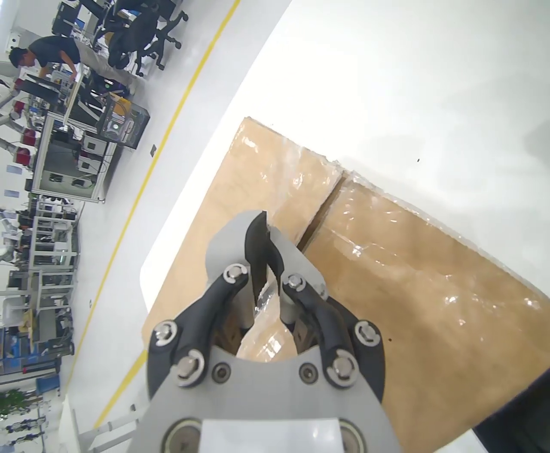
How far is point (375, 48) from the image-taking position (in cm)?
27.9

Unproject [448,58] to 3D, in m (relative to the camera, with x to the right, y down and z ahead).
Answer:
(0.221, -0.208, 0.225)

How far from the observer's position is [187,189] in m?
0.545

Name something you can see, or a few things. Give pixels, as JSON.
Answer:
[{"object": "clear tape", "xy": [370, 253]}]

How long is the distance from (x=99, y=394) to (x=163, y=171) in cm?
318.0

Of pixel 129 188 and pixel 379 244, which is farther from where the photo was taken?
pixel 129 188

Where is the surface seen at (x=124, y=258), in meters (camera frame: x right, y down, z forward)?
(-1.713, 0.358, 2.405)

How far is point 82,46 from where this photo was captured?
2286mm

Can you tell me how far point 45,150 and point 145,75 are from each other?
1587mm

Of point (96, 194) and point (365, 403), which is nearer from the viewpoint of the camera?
point (365, 403)

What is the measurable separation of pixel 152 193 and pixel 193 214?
1916mm

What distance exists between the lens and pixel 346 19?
1.015 ft

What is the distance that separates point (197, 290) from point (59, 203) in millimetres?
6135

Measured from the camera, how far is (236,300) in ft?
0.286

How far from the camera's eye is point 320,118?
32.4cm

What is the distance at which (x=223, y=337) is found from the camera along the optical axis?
79 mm

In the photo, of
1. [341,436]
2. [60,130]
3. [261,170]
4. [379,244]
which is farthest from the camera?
[60,130]

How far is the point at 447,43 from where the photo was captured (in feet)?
0.738
